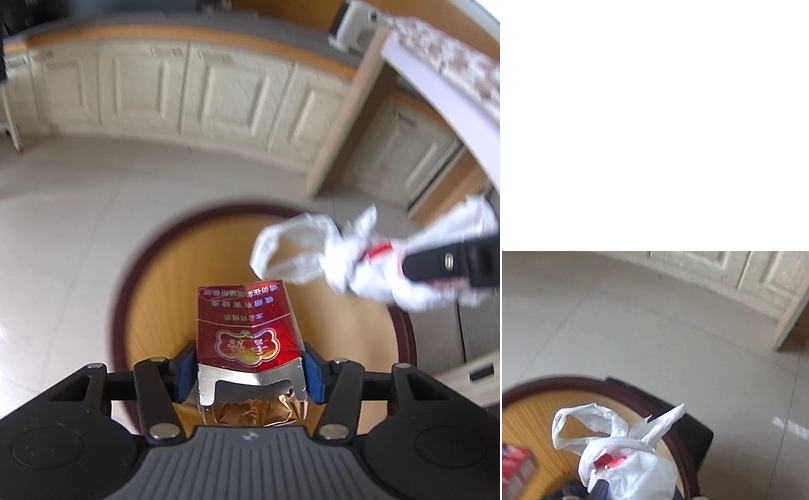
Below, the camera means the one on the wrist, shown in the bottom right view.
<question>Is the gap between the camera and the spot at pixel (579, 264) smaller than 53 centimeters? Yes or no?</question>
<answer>no</answer>
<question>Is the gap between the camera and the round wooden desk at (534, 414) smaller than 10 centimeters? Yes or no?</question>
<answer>no</answer>
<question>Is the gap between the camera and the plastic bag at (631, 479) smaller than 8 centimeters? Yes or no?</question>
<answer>no</answer>
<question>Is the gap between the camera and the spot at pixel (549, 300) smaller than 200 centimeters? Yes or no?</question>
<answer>yes</answer>
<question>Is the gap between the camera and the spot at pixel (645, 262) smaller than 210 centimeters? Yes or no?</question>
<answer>yes</answer>
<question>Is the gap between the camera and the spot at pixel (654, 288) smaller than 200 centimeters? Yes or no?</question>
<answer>yes</answer>
